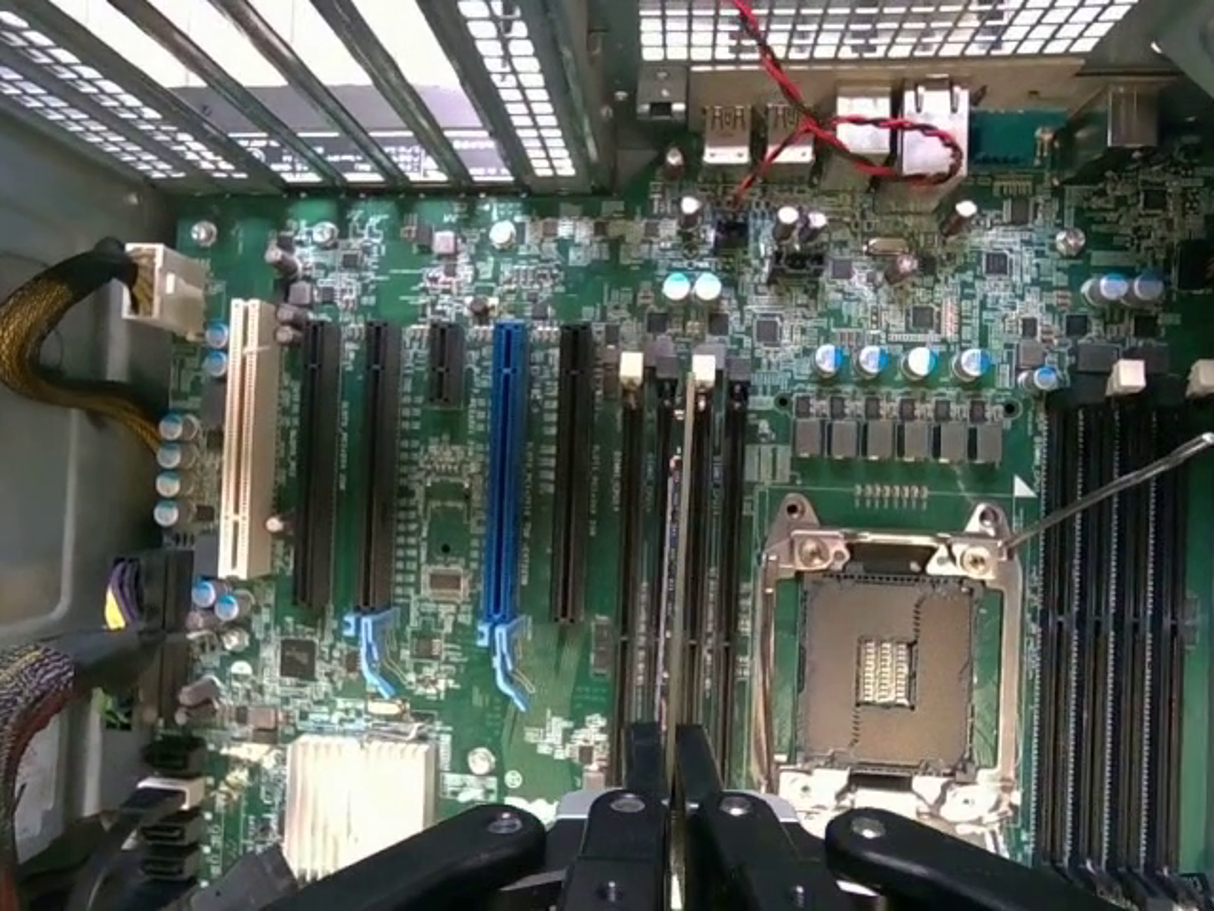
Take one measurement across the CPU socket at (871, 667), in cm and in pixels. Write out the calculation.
True size: about 7.8 cm
Opposite edges: (754, 662), (1019, 675)
Size in pixels = sqrt((1019 - 754)^2 + (675 - 662)^2) = 265 px
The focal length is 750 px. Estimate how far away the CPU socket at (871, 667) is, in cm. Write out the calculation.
Depth = focal length * true size / size in pixels = 750 * 7.8 / 265 = 22.1 cm
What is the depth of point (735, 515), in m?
0.224
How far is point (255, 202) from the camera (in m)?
0.244
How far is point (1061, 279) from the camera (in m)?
0.220
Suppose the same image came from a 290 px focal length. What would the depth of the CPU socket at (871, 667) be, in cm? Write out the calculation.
Depth = focal length * true size / size in pixels = 290 * 7.8 / 265 = 8.5 cm
